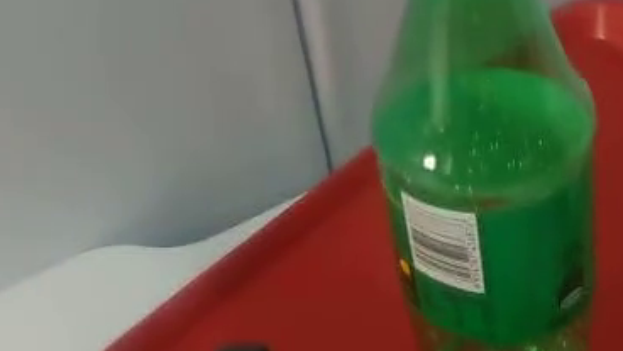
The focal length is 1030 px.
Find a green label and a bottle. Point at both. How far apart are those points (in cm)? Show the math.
Green label: pixel (500, 277), depth ~ 29.5 cm
Bottle: pixel (485, 112), depth ~ 27.1 cm
Difference in the image plane ~ 4.7 cm
Depth difference = 29.5 - 27.1 = 2.4 cm
Distance = sqrt(difference in the image plane**2 + depth difference**2) = sqrt(4.7**2 + 2.4**2) = 5.3 cm
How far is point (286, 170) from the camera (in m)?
0.545
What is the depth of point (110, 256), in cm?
51.0
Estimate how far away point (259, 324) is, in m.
0.459
